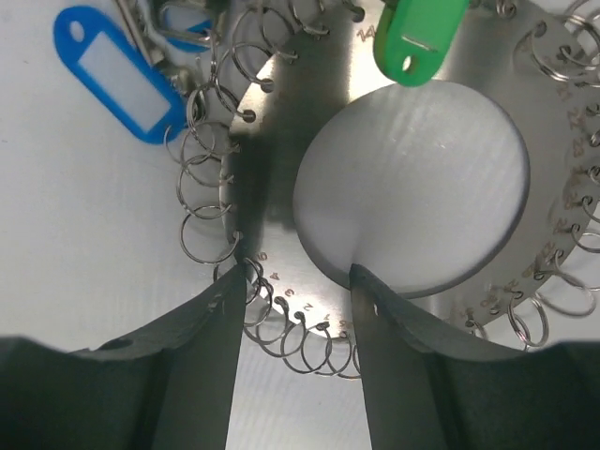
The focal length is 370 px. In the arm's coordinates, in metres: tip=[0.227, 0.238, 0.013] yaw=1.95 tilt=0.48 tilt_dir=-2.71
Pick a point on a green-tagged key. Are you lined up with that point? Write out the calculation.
Green-tagged key: at (415, 33)
Where the gripper would land: (297, 273)
Offset right in the image ~ 0.035 m
Offset up in the image ~ 0.085 m
Image right, in the arm's axes = (cos(yaw), sin(yaw)) = (cos(1.95), sin(1.95)) = (-0.370, 0.929)
Image up, in the arm's axes = (-sin(yaw), cos(yaw)) = (-0.929, -0.370)
Move = offset right * image right + offset up * image up = 0.035 * (-0.370, 0.929) + 0.085 * (-0.929, -0.370) = (-0.092, 0.001) m
Target = tip + move = (0.227, 0.238) + (-0.092, 0.001) = (0.135, 0.239) m
Length of the move = sqrt((-0.092)**2 + 0.001**2) = 0.092 m
Lined up (within 0.02 m)? 0.092 >= 0.02, so no
